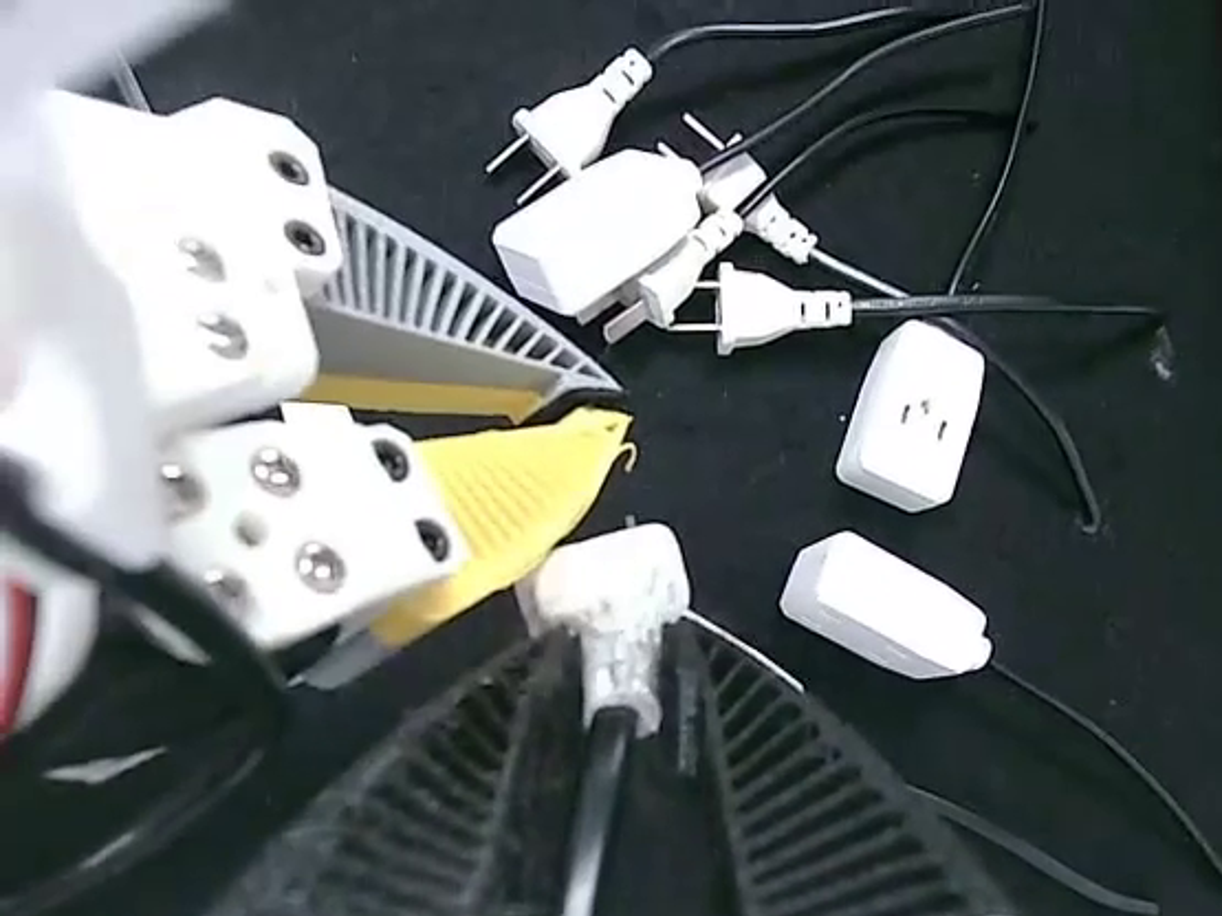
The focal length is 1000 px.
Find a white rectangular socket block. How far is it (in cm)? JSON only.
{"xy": [917, 406], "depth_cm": 28.0}
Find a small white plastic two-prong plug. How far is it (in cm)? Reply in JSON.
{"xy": [564, 128], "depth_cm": 26.8}
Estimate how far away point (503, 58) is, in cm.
28.1
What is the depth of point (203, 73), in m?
0.258
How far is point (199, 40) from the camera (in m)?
0.259
